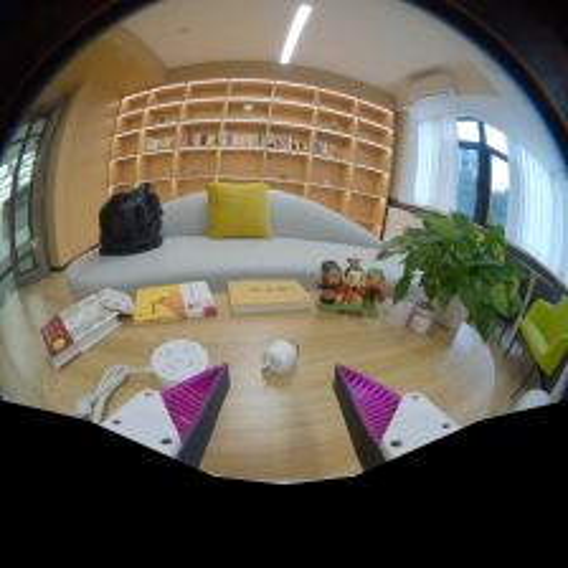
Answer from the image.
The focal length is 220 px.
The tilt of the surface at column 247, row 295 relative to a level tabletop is 1 deg.
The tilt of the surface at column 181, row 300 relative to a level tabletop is 1 deg.
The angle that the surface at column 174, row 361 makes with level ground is 2 deg.
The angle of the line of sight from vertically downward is 64 deg.
